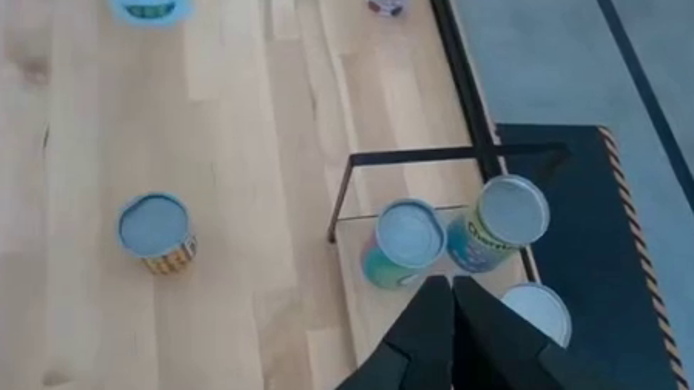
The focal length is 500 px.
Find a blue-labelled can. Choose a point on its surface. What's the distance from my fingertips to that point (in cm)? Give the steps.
Where the fingertips would meet: at (443, 298), depth ~ 10.9 cm
Blue-labelled can: at (503, 224), depth ~ 44.9 cm
Ahead = object depth - fingertip depth = 44.9 - 10.9 = 34.0 cm
Right of the fingertips ~ 8.7 cm
Down from the fingertips ~ -0.9 cm
Distance = sqrt(ahead**2 + right**2 + down**2) = sqrt(34.0**2 + 8.7**2 + (-0.9)**2) = 35.1 cm
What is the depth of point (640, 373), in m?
1.495
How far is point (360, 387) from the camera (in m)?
0.060
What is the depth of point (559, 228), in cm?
161.4
